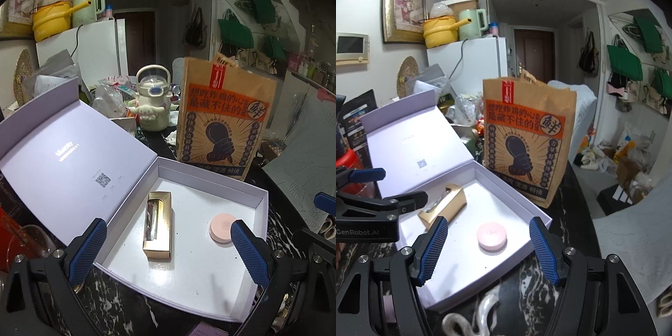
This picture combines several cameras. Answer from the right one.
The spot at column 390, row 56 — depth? Maybe 51.9 cm.
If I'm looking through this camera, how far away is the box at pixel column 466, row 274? Maybe 20.4 cm.
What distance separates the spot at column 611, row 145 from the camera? About 174.2 cm from the camera.
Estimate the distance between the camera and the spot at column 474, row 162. Maybe 35.7 cm.
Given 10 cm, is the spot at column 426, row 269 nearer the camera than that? Yes
